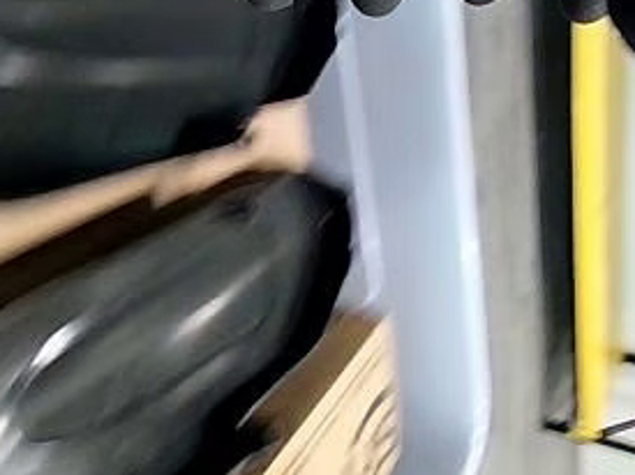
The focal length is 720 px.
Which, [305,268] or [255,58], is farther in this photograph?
[305,268]

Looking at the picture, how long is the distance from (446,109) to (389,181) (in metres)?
0.071

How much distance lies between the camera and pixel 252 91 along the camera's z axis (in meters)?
0.373

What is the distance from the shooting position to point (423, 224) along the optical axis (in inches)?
20.40

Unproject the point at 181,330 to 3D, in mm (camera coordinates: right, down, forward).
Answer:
(-65, 44, 372)

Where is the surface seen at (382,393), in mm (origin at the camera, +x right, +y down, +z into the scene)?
(47, 108, 520)

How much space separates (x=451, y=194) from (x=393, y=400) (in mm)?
159

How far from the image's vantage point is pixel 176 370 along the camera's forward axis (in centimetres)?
37.5

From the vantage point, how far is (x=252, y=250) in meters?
0.405

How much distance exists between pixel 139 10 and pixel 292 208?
160 millimetres

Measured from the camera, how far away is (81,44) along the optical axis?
28.2cm

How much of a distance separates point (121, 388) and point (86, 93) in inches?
5.36

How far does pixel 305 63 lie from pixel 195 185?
0.326 ft

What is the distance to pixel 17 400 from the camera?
1.005ft

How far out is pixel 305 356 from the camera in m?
0.455

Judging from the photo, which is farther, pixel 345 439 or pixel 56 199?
pixel 345 439

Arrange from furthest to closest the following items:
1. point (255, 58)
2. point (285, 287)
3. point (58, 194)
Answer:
point (285, 287) > point (255, 58) > point (58, 194)

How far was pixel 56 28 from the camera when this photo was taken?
0.272 m

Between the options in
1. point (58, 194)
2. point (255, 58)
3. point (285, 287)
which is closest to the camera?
point (58, 194)

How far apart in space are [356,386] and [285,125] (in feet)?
0.593

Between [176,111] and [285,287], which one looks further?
[285,287]

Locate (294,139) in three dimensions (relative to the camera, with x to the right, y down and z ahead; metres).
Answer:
(-0.013, -0.058, 0.423)

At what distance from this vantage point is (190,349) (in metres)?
0.380
